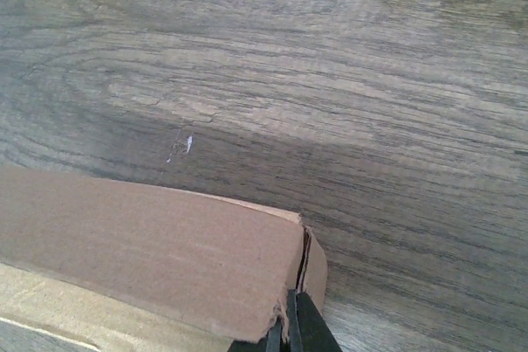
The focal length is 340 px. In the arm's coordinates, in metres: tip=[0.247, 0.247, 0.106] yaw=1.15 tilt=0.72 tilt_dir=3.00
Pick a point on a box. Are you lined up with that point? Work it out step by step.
Box: pixel (155, 275)
Where the gripper would land if it went straight down: (283, 313)
Offset right in the image ≈ -0.025 m
Offset up in the image ≈ 0.010 m
Image right, in the arm's axes = (cos(yaw), sin(yaw)) = (cos(1.15), sin(1.15)) = (0.408, 0.913)
Image up, in the arm's axes = (-sin(yaw), cos(yaw)) = (-0.913, 0.408)
Move = offset right × image right + offset up × image up = -0.025 × (0.408, 0.913) + 0.010 × (-0.913, 0.408) = (-0.019, -0.019) m
Goal = tip + move = (0.247, 0.247) + (-0.019, -0.019) = (0.228, 0.228) m
Length of the move = √((-0.019)² + (-0.019)²) = 0.027 m
Lined up (within 0.02 m)? 0.027 ≥ 0.02, so no
